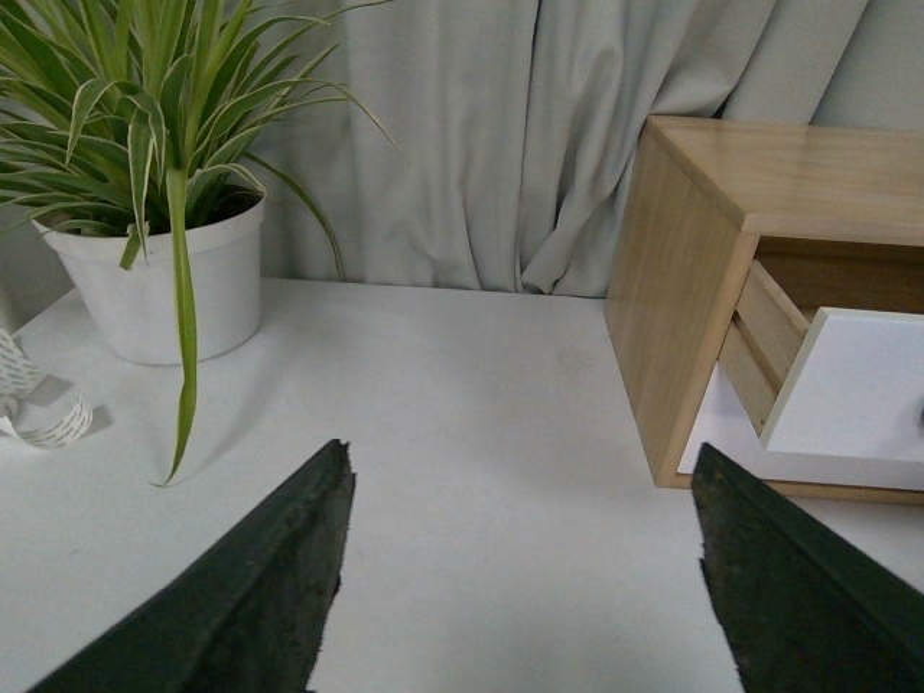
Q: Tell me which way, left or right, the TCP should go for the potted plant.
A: left
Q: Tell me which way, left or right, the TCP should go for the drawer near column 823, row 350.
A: right
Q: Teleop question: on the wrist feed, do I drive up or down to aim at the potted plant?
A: up
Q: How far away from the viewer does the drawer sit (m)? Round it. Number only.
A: 0.25
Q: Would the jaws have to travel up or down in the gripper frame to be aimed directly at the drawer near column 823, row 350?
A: down
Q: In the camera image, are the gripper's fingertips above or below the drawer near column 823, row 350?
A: below
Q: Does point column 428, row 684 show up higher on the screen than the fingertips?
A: no
